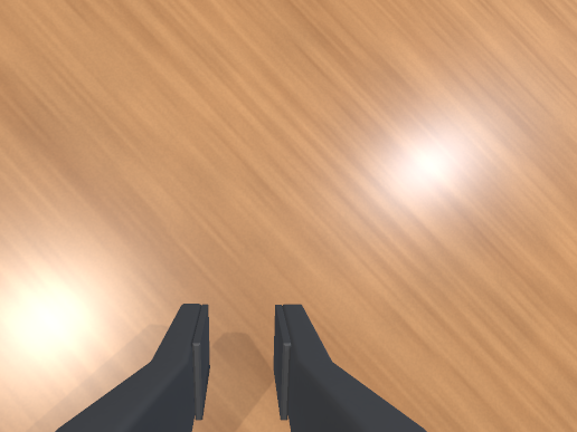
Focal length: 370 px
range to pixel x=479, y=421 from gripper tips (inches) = 3
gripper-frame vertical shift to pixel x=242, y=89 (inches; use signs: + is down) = -3
